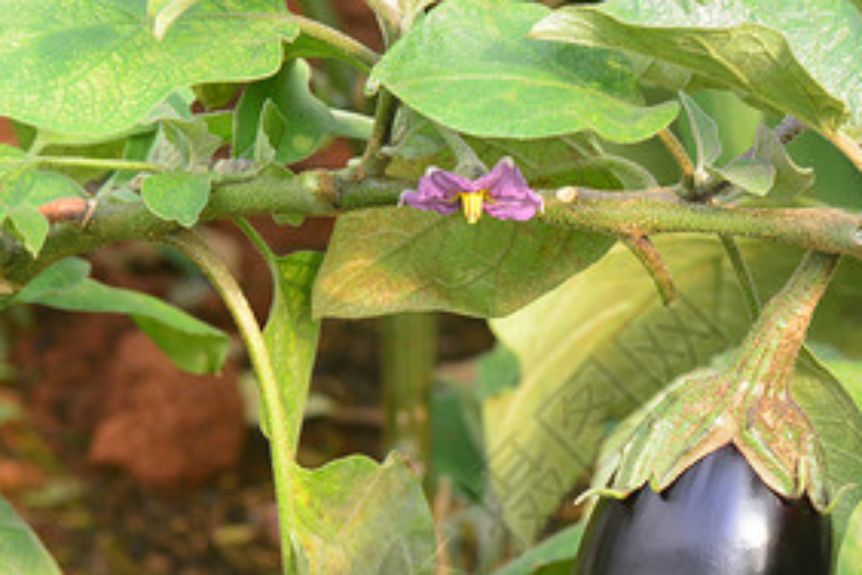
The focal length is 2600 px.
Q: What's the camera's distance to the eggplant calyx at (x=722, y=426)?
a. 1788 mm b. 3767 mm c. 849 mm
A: c
